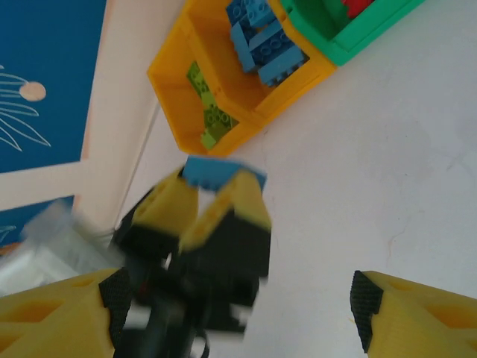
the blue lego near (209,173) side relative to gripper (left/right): Left.
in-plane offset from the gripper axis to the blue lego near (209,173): Left: 2.2 cm, down: 2.0 cm.
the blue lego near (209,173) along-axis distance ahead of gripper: 12.4 cm.
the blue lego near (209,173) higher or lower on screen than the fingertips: Higher.
